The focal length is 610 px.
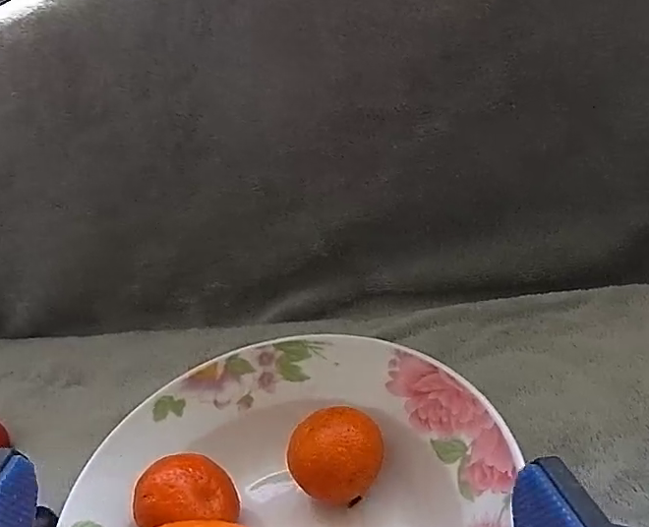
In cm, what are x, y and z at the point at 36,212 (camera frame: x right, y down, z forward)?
(-16.7, -3.1, 32.5)

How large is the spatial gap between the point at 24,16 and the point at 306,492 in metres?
0.252

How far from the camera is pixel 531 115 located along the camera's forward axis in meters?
0.250

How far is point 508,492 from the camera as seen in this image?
0.182 meters

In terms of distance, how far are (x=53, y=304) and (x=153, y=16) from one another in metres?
0.219

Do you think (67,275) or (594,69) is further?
(67,275)

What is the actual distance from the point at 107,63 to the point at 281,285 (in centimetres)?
15.2

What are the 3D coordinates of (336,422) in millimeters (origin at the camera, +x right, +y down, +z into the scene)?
(5, 58, 215)

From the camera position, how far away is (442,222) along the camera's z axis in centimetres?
29.4

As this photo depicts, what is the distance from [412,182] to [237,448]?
0.145 metres

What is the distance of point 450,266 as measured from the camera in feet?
1.003

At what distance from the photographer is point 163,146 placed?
0.288 m

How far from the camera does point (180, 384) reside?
25.7 cm

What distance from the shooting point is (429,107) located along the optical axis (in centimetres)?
25.6

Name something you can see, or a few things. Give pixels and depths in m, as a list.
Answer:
- grey fleece blanket [464, 112]: 0.255 m

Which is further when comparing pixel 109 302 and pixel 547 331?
pixel 109 302

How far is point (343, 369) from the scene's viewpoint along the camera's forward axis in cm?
24.8

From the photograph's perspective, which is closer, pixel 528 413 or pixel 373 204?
pixel 528 413
